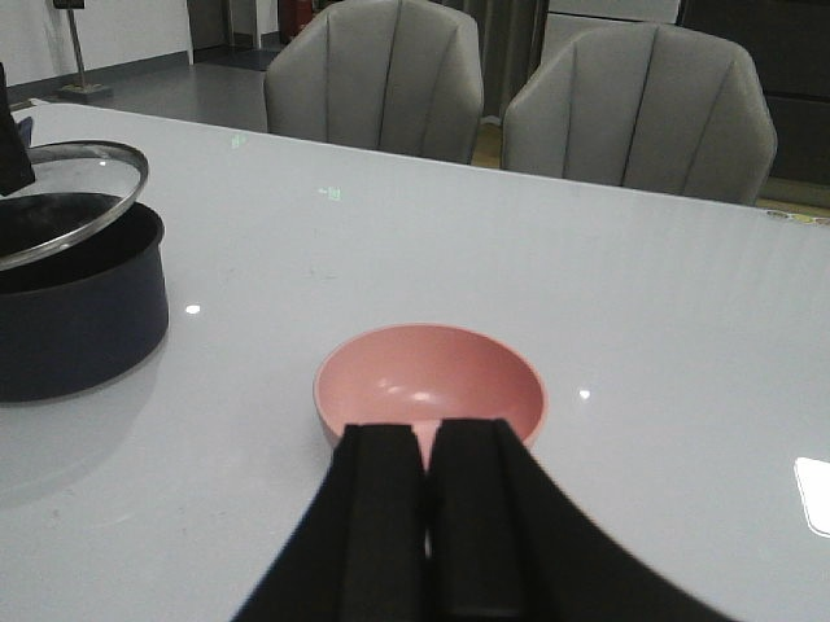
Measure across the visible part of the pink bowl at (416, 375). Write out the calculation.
Physical size ≈ 13.6 cm
Opposite edges: (314, 393), (545, 393)
Apparent size = 545 − 314 = 231 px
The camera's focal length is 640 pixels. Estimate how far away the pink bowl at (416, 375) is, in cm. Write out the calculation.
Distance from the camera = focal length × physical size ÷ apparent size = 640 × 13.6 ÷ 231 = 37.7 cm
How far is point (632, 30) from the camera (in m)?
1.22
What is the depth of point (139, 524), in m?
0.34
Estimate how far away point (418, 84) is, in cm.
135.3
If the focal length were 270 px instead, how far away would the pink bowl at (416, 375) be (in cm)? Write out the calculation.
Distance from the camera = focal length × physical size ÷ apparent size = 270 × 13.6 ÷ 231 = 15.9 cm
